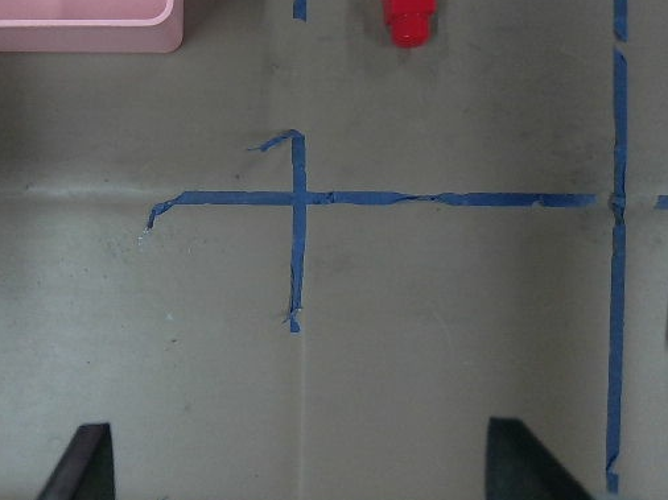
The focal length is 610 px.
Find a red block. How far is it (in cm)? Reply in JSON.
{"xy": [408, 1], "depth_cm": 42.9}
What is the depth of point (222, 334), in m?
0.47
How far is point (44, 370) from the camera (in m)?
0.47
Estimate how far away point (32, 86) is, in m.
0.47
